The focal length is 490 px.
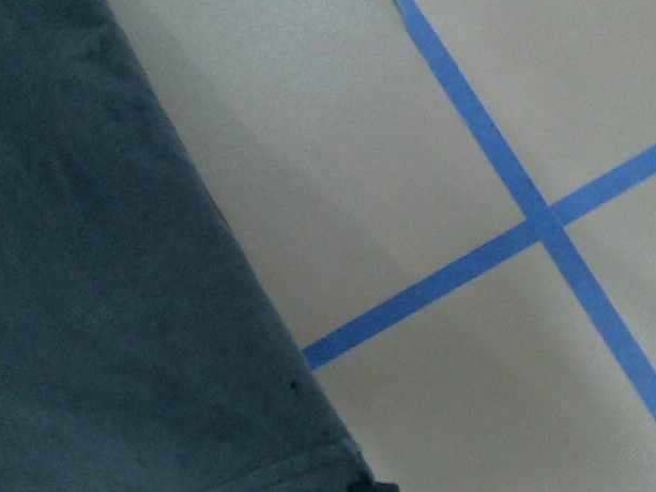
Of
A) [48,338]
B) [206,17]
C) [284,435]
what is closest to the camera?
[284,435]

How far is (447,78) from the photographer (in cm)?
21.3

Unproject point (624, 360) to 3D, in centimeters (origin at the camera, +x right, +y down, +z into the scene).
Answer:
(11.6, 4.5, 19.3)

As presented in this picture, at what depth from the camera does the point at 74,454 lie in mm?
193

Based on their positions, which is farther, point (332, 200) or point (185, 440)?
point (332, 200)

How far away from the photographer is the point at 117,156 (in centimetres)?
20.3

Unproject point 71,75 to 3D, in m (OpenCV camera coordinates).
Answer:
(-0.108, -0.072, 0.209)

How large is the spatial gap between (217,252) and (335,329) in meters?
0.06

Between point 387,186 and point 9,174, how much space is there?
16.0cm

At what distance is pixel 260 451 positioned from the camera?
18.0 cm

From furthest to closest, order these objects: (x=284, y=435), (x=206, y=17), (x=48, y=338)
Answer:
(x=206, y=17) > (x=48, y=338) > (x=284, y=435)

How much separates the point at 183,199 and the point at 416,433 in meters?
0.13

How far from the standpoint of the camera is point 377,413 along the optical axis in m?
0.20

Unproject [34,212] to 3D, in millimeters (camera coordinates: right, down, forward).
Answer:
(-122, -14, 206)

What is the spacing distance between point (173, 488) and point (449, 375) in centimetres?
11.5

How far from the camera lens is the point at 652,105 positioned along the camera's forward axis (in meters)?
0.20

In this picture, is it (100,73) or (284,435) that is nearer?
(284,435)

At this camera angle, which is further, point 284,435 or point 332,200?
point 332,200

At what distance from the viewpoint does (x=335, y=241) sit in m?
0.21

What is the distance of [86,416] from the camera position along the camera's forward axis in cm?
19.3

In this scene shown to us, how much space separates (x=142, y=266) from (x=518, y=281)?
15.1 cm

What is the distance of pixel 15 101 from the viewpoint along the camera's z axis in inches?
8.29

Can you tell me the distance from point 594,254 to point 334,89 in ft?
0.42
